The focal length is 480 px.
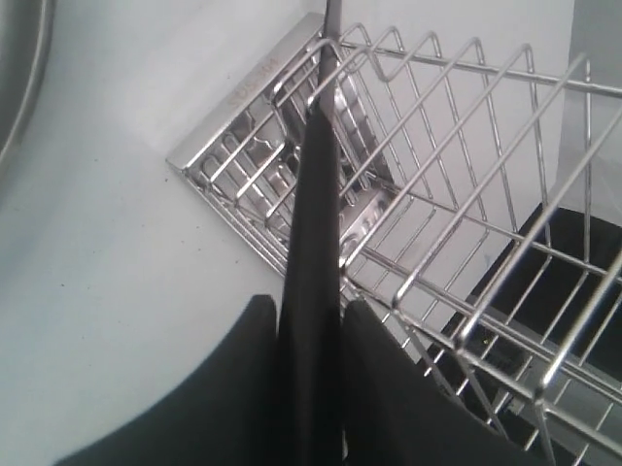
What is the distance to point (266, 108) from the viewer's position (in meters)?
0.229

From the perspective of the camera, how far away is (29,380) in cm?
20.4

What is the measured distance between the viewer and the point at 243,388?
76 mm

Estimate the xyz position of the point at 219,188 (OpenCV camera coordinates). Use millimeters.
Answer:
(-44, -12, 233)

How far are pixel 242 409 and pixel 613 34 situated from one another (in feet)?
1.885

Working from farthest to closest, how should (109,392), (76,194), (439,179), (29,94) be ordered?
(439,179) > (109,392) > (76,194) > (29,94)

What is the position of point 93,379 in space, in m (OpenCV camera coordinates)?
(-0.101, 0.078, 0.227)

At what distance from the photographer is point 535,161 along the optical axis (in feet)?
1.775

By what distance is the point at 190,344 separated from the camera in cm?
26.4

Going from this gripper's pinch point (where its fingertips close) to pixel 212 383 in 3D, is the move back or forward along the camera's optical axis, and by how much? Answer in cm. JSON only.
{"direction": "back", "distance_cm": 4.6}

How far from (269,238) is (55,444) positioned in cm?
14.1

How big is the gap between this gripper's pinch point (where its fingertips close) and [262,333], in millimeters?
30

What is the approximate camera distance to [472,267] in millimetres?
524

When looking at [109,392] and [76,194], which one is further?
[109,392]

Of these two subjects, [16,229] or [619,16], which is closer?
[16,229]

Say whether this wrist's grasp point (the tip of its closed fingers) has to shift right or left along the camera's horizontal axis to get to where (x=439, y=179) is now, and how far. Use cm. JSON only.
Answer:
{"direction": "right", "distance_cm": 10.6}

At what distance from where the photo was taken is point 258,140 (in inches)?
9.04

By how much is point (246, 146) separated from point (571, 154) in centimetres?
54.9

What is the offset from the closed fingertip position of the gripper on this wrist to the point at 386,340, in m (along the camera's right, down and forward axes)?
(0.014, -0.008, -0.022)

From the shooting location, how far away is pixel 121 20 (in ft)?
0.588

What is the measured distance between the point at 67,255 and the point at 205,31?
109 mm

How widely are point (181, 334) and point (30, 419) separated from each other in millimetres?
74

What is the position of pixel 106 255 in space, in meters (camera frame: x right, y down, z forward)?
(-0.088, 0.018, 0.209)

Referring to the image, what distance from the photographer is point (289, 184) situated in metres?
0.259

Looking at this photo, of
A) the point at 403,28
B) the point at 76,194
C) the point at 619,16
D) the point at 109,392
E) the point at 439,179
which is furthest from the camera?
the point at 619,16

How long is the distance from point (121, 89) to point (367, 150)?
159 mm
